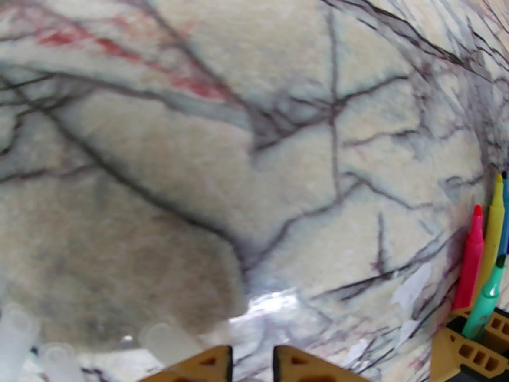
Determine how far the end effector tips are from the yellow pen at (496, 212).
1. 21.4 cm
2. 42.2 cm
1
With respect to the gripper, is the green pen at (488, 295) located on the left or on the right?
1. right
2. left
1
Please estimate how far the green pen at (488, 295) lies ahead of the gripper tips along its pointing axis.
1.3 cm
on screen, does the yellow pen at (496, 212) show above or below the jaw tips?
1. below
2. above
2
